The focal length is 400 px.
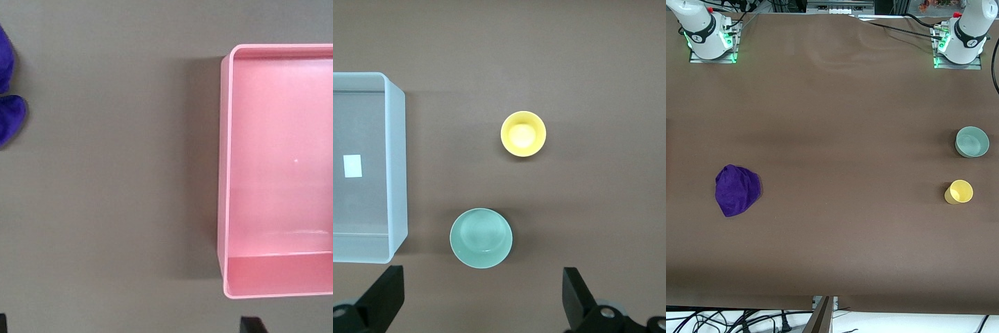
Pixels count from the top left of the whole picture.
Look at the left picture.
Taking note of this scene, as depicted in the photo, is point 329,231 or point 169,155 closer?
point 169,155

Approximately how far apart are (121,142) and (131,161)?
0.105ft

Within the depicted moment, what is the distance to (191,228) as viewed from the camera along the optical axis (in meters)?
0.605

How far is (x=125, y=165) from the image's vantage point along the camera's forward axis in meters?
0.576

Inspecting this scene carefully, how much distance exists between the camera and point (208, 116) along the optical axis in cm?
56.5

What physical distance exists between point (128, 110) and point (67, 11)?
15.1cm

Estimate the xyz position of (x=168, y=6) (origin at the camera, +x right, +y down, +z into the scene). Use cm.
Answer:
(0.2, -21.1, 52.8)

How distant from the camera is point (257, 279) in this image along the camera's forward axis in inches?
21.89

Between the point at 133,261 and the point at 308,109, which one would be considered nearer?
the point at 308,109

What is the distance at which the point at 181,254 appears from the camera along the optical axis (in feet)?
2.017

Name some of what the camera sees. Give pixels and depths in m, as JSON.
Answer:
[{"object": "empty pink bin", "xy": [224, 169], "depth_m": 0.513}]

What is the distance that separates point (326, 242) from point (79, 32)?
48.2cm

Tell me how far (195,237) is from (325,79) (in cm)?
29.6

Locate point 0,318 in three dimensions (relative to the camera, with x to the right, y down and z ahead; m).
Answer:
(-0.062, 0.057, 0.142)

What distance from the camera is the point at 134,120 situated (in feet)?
1.841

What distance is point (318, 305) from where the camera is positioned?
650mm

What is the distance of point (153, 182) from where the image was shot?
58.4cm

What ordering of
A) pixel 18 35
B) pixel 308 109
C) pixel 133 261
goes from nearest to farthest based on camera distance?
pixel 18 35 < pixel 308 109 < pixel 133 261
